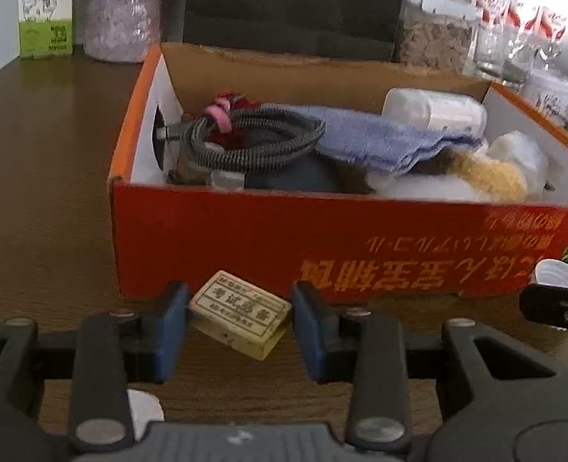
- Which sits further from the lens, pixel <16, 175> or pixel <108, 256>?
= pixel <16, 175>
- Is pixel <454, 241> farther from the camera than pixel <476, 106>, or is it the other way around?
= pixel <476, 106>
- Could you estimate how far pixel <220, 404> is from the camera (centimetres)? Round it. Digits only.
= 19
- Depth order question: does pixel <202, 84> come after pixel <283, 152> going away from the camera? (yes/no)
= Yes
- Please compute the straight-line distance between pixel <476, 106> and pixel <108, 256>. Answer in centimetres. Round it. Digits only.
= 31
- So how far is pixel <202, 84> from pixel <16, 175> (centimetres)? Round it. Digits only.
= 17
